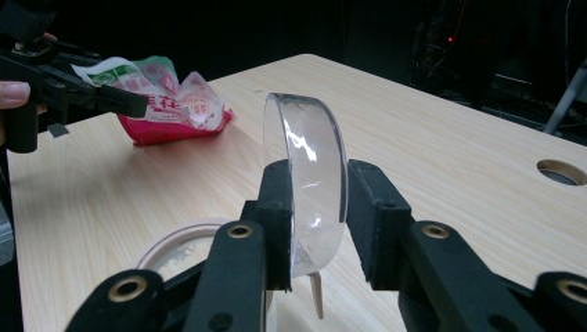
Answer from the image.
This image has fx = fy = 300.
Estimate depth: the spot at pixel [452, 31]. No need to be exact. Maybe 180 cm.
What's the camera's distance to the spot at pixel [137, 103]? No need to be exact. 28 cm.
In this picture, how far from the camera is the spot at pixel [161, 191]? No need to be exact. Somewhere near 35 cm.
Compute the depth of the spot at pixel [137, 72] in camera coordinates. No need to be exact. About 29 cm from the camera.
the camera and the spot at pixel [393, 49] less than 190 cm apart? yep
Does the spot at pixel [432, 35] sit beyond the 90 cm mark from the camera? yep
